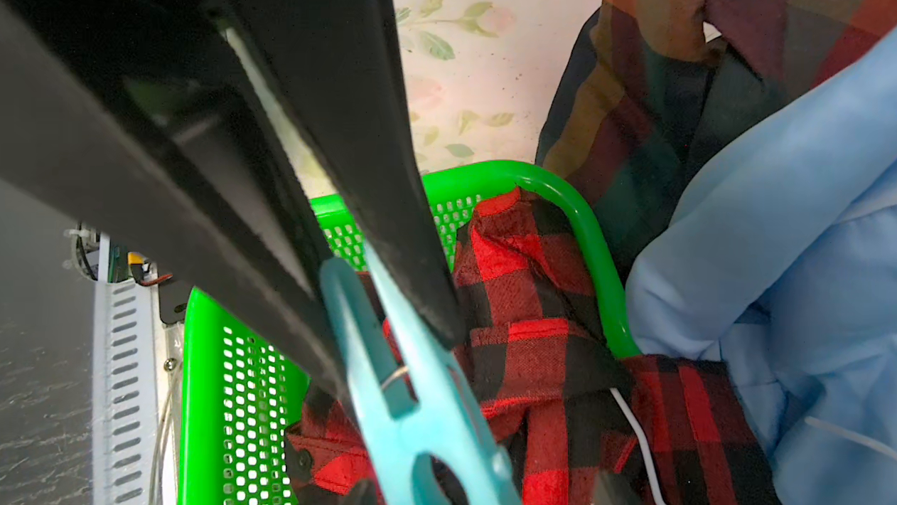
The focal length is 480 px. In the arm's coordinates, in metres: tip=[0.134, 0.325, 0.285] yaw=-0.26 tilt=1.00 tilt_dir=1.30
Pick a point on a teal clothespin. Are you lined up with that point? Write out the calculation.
Teal clothespin: pixel (399, 439)
Going straight down, the gripper lands at: (476, 492)
Gap right in the picture: about -0.013 m
Gap up in the picture: about 0.006 m
Picture right, in the arm's axes = (cos(yaw), sin(yaw)) = (cos(-0.26), sin(-0.26)) = (0.966, -0.257)
Picture up, in the arm's axes = (-sin(yaw), cos(yaw)) = (0.257, 0.966)
Move = gap right * picture right + gap up * picture up = -0.013 * (0.966, -0.257) + 0.006 * (0.257, 0.966) = (-0.011, 0.009) m
Target = tip + move = (0.134, 0.325) + (-0.011, 0.009) = (0.123, 0.334) m
Distance to move = sqrt((-0.011)^2 + 0.009^2) = 0.014 m
Lined up (within 0.02 m)? 0.014 < 0.02, so yes
